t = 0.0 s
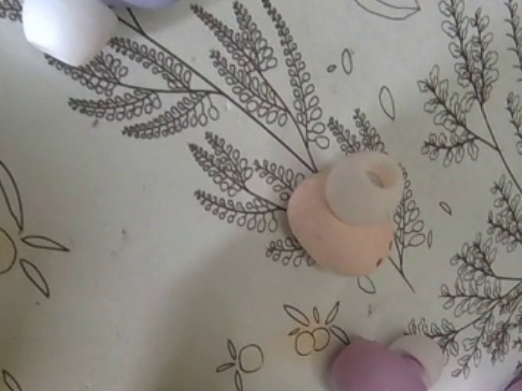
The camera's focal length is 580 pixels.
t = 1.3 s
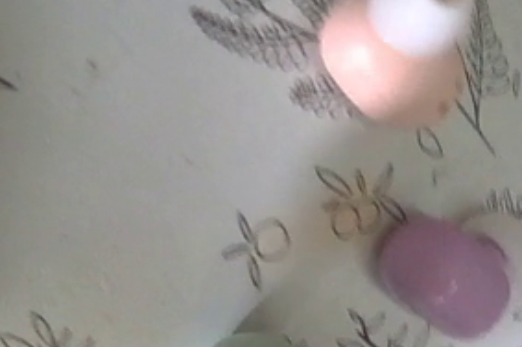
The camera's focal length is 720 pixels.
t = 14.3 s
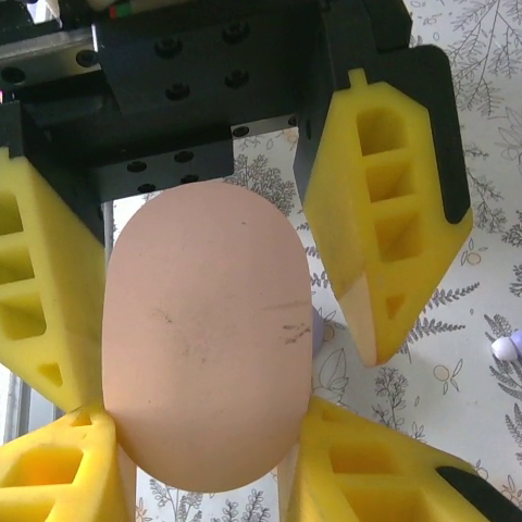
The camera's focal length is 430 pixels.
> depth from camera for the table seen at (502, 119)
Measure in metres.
It's roughly 0.285 m from the lens.
